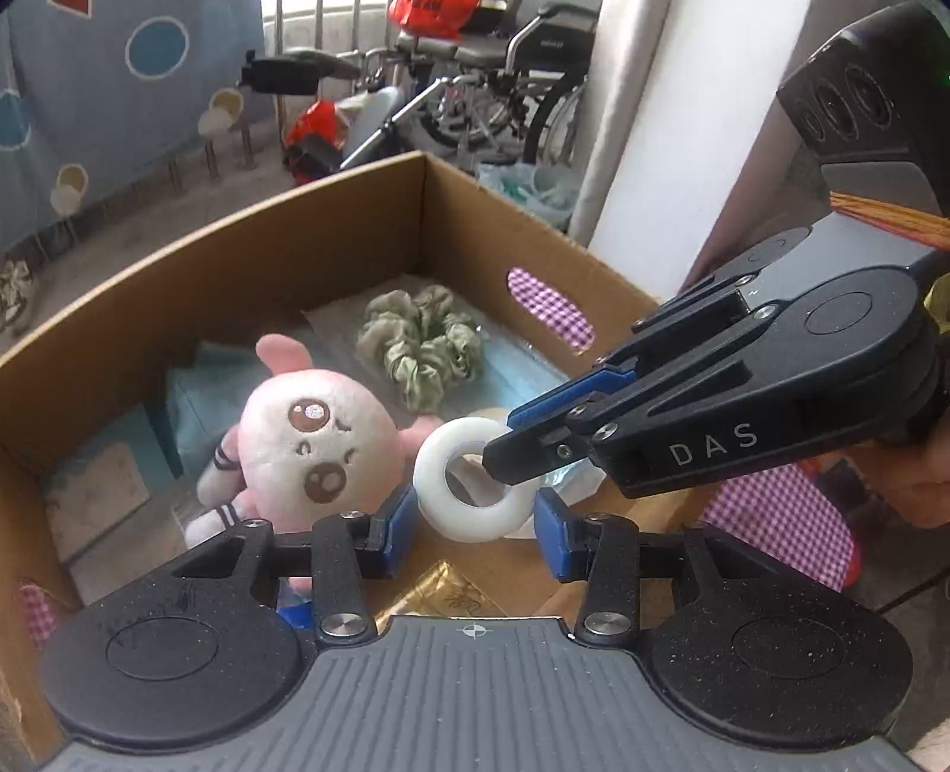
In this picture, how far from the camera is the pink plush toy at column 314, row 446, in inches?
Around 7.4in.

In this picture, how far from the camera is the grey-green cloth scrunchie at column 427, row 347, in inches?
Around 10.4in.

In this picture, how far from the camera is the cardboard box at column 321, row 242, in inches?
Around 11.0in.

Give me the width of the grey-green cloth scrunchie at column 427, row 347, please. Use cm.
Around 6.9cm.

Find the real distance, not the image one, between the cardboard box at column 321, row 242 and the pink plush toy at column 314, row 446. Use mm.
Around 160mm.

